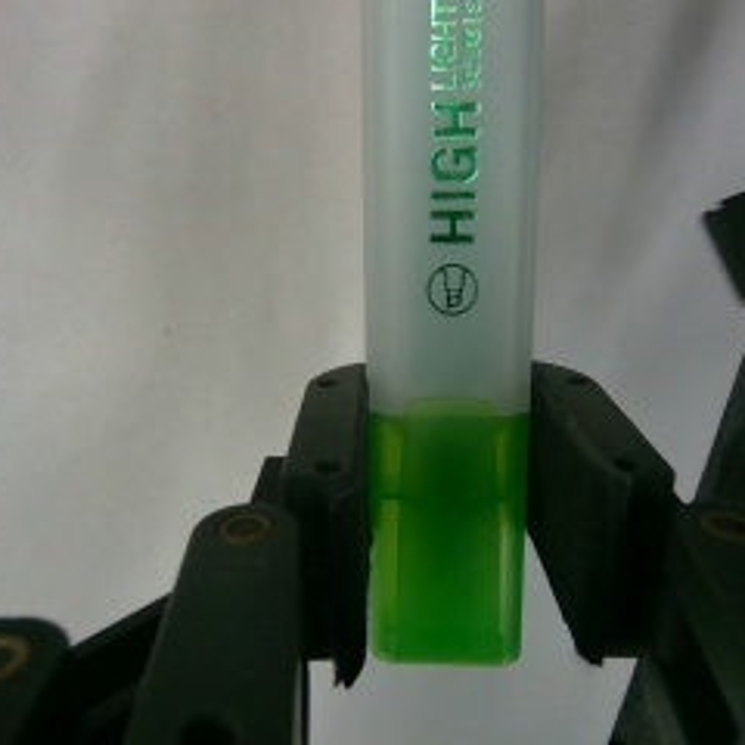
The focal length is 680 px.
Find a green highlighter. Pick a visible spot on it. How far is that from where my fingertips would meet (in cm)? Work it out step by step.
Where the fingertips would meet: pixel (448, 417), depth ≈ 11.4 cm
Green highlighter: pixel (451, 51), depth ≈ 7.6 cm
Ahead = object depth - fingertip depth = 7.6 - 11.4 = -3.8 cm
Right of the fingertips ≈ -0.3 cm
Down from the fingertips ≈ -4.4 cm
Total distance = √(ahead² + right² + down²) = √((-3.8)² + (-0.3)² + (-4.4)²) = 5.8 cm
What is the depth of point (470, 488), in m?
0.085
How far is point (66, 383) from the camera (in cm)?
15.7
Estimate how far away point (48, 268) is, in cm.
15.5
